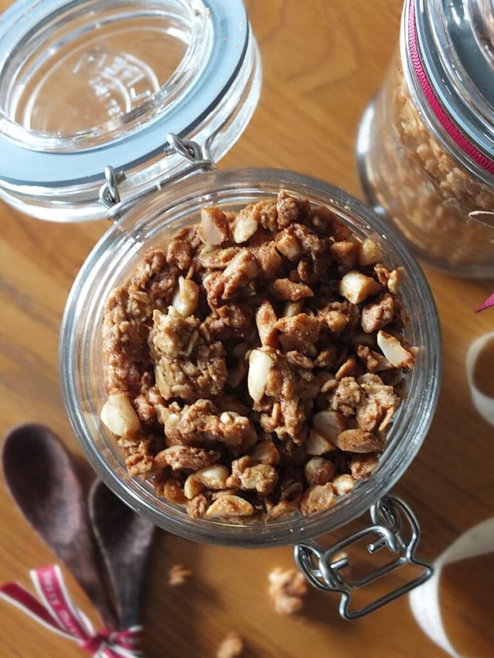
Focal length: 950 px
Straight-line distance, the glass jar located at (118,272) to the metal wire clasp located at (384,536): 10 cm.
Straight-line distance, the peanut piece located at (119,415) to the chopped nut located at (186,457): 2 cm.
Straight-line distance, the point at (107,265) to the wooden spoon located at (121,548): 9 cm.
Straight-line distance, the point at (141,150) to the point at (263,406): 8 cm.
